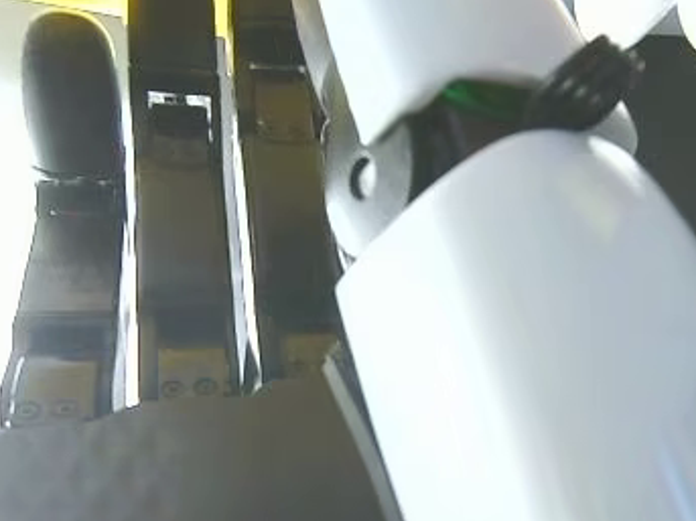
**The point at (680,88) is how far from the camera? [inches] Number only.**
24.7

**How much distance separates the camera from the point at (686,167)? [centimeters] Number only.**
64.6

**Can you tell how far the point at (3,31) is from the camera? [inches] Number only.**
12.9

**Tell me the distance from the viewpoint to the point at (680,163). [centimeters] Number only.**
64.6

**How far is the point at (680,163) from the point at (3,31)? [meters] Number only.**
0.597

